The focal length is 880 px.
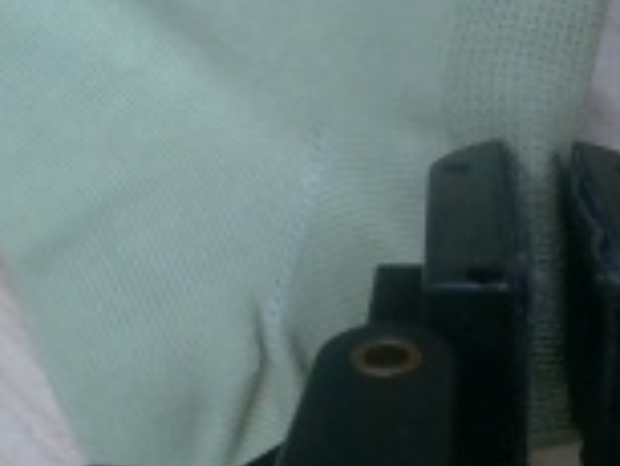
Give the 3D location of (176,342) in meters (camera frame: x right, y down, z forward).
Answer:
(-0.016, 0.013, 0.114)

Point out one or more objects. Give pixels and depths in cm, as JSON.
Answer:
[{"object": "sock", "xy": [95, 42], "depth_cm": 13.5}]

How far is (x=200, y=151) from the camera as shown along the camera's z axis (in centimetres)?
12.5

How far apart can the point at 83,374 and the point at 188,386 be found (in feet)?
0.047

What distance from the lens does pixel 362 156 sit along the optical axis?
0.118 metres

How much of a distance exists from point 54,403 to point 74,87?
0.146 feet

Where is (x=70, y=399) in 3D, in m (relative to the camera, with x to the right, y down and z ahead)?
(-0.029, 0.021, 0.118)

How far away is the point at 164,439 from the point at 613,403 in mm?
56

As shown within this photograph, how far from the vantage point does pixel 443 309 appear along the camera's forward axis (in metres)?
0.076

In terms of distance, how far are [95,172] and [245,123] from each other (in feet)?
0.070

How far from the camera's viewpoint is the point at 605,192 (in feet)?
0.291

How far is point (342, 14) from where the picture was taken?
0.415 feet

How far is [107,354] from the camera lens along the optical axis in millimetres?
116

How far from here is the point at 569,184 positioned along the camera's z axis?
0.096 m

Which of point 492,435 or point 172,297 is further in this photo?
point 172,297

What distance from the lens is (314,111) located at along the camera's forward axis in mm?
123
